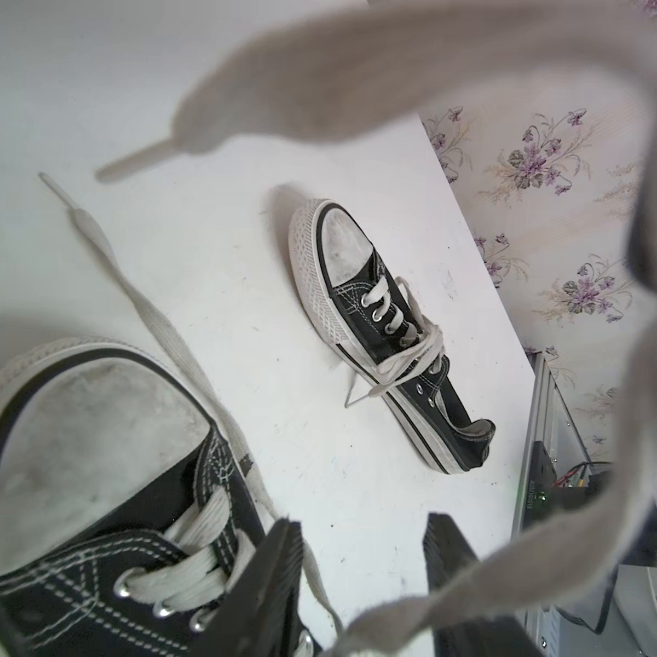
(1) Compute the distance along the gripper's forward axis from the finger tips to the shoe at column 364, row 313. Use millimeters.
Solution: About 174 mm
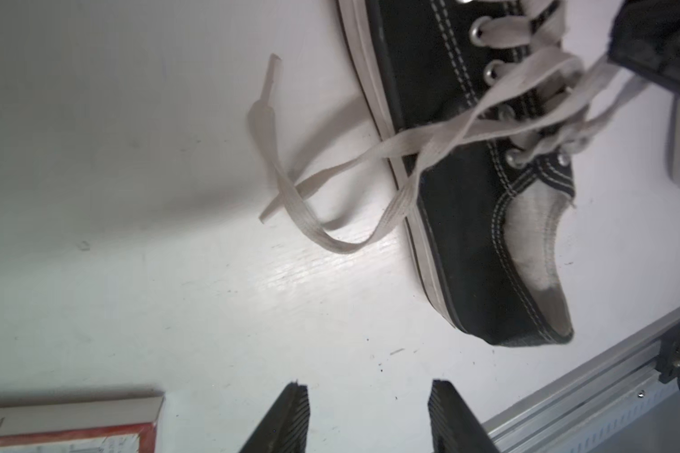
(2) Compute the distance along the gripper's forward axis from the finger tips to the sneaker at column 453, row 32. Use millimeters.
Solution: About 72 mm
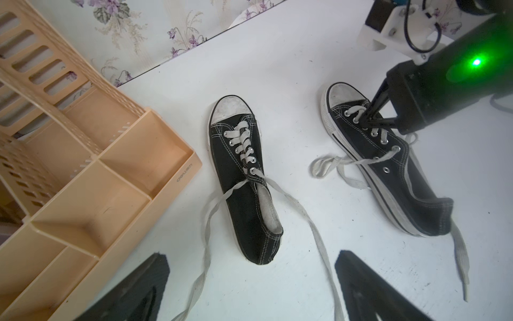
(3) Compute the distance along the gripper's forward axis from the finger tips to the black sneaker at column 234, row 137. Use millimeters.
Solution: About 198 mm
